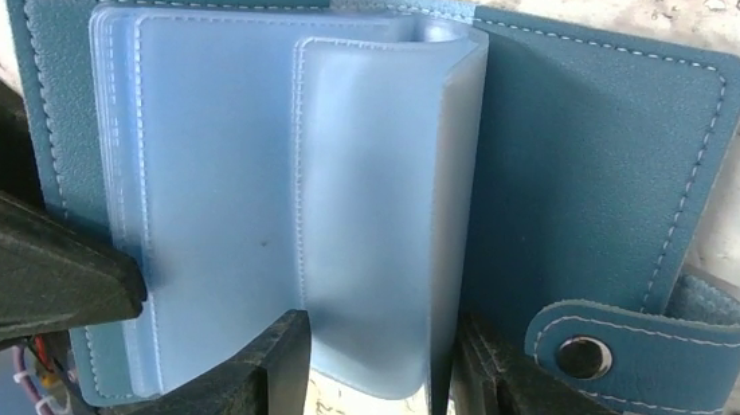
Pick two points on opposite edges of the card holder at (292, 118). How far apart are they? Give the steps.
Physical size ≈ 7.3 cm
Edges: (108, 200), (466, 211)
Apparent size = √((466 − 108)² + (211 − 200)²) = 358 px
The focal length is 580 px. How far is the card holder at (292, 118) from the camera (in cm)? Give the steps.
Depth = focal length × physical size / apparent size = 580 × 7.3 / 358 = 11.8 cm
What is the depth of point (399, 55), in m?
0.100
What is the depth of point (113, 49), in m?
0.107
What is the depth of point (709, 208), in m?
0.112
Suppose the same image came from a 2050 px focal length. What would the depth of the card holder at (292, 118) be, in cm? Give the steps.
Depth = focal length × physical size / apparent size = 2050 × 7.3 / 358 = 41.8 cm
